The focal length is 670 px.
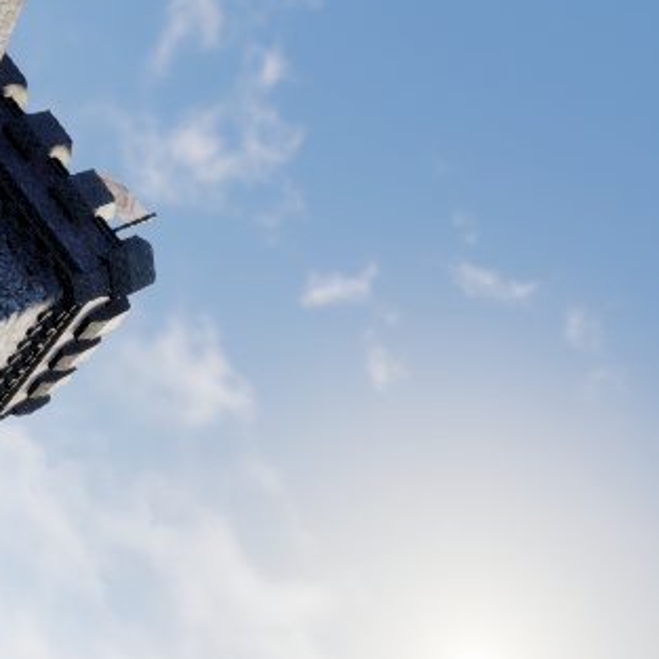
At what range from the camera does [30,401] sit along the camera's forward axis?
88.8 feet

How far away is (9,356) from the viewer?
21222 mm

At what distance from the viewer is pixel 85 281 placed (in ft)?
64.5

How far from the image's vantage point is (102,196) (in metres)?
21.1

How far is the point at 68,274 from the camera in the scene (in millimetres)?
19431

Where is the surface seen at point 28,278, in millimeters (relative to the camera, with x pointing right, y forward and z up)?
(-9193, 18849, 1504)

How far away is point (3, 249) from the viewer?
1874 centimetres

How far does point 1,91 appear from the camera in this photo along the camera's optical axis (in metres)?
20.7

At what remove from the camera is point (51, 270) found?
19.6 m

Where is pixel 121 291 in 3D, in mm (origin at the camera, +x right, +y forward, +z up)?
(-6963, 20838, 1203)

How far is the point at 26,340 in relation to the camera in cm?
2085
